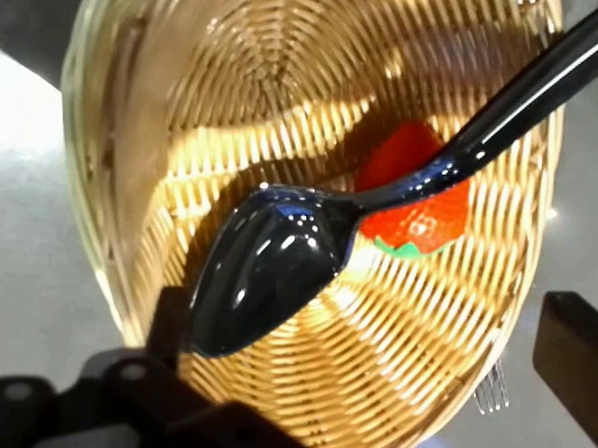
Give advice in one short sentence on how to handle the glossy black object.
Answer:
Grip it firmly by its long handle, since the smooth surface may slip.
The basket near [336, 404] from the black spoon near [267, 272], distance? Round it.
Answer:
The distance of the basket near [336, 404] from the black spoon near [267, 272] is about 9 cm.
Camera distance of the spot at [28, 362]? Round it.
Answer:
The scene depth at the spot at [28, 362] is 33 cm.
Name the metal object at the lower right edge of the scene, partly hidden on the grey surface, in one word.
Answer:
Fork
In this picture, how far from the camera is the spot at [265, 49]? Round it.
Answer:
In camera coordinates, the spot at [265, 49] has a depth of 28 cm.
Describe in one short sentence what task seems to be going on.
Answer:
The robot seems to be putting items into a container or taking them out of it.
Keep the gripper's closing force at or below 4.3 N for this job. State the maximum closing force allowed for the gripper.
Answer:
4.3 N
